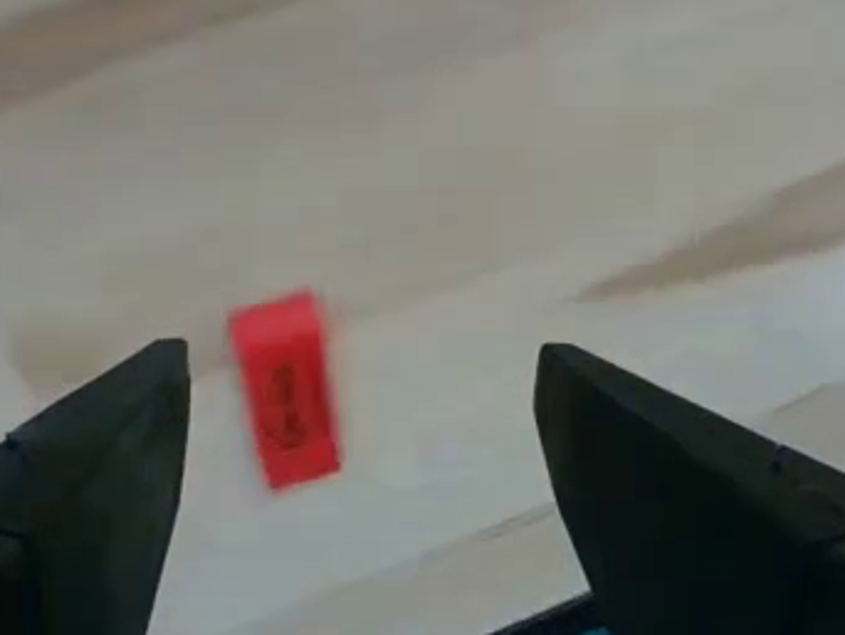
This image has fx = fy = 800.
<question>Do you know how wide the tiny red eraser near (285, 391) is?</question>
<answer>2 cm</answer>
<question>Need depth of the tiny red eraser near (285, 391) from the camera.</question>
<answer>19 cm</answer>
